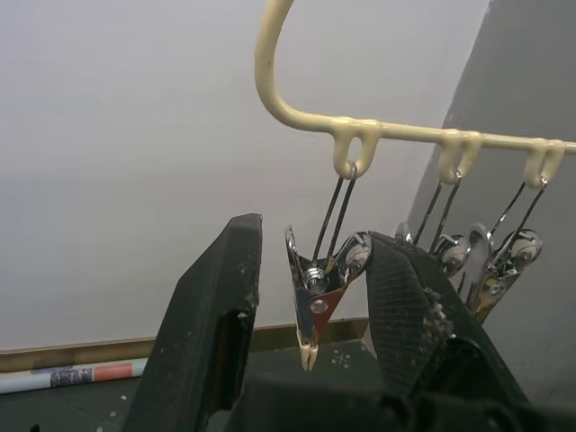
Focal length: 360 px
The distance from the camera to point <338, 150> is 0.103m.
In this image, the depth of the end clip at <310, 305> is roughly 0.114m.
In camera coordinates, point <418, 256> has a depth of 0.080m.
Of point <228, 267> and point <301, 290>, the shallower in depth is point <228, 267>.
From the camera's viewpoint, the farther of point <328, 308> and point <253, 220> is point <328, 308>.
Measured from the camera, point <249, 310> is 0.065m away.
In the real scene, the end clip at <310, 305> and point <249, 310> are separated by 0.053m, point to point.
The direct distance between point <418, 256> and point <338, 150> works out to 0.039m.
